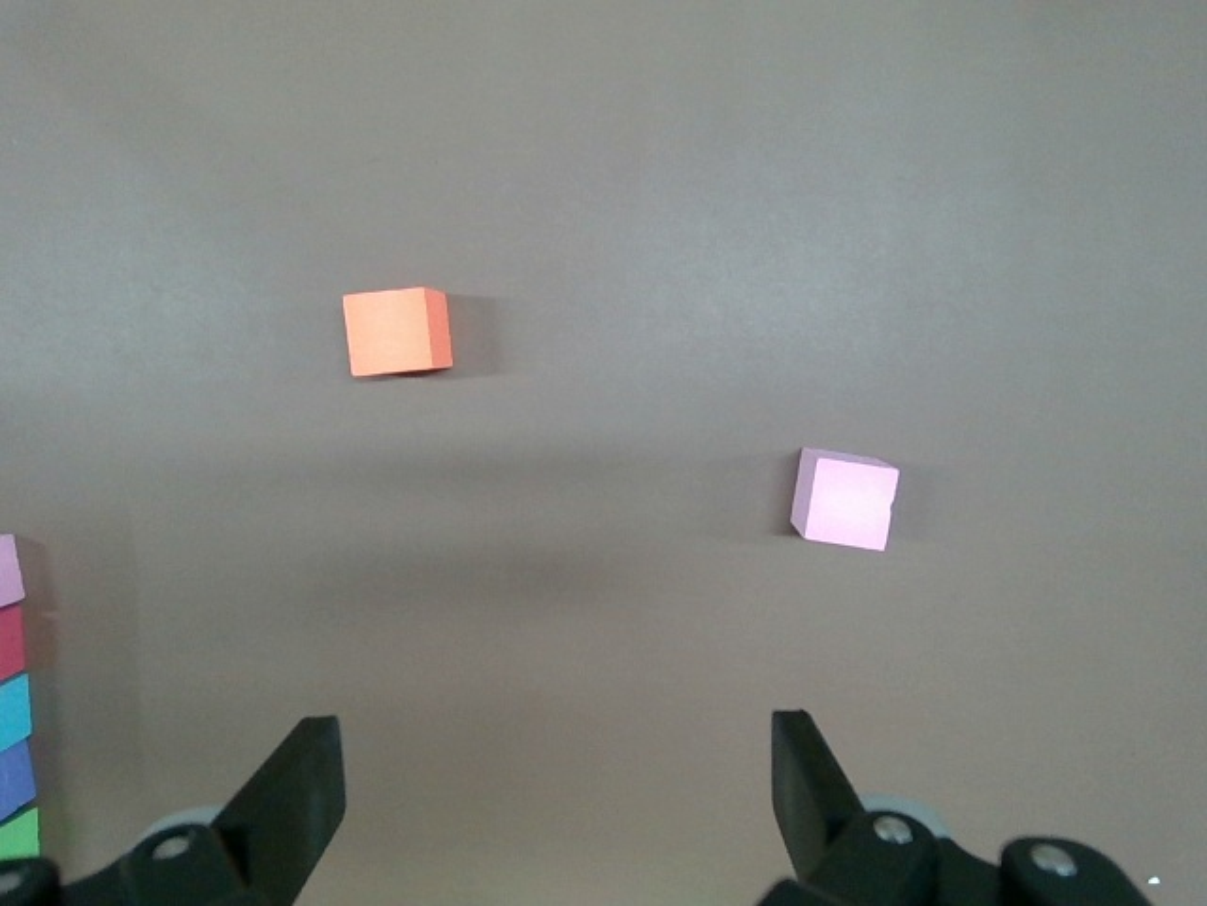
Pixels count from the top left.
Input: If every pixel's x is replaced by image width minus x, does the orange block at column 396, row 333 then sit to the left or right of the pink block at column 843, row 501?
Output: Right.
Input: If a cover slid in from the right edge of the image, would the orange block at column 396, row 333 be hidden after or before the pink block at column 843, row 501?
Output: After.
